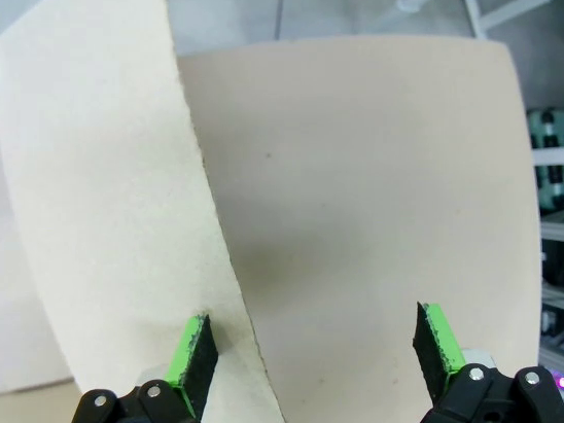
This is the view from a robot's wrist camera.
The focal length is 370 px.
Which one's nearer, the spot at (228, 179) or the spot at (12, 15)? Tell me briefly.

The spot at (228, 179) is nearer the lens.

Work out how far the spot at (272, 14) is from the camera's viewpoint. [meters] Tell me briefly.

Roughly 1.140 m.

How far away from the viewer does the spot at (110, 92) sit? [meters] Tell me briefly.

Somewhere near 0.135 m.

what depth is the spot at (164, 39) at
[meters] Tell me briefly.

Maybe 0.129 m.

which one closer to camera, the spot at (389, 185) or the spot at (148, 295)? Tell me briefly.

Closer: the spot at (148, 295)

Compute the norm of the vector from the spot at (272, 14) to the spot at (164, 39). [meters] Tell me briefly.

Around 1.173 m, point to point.

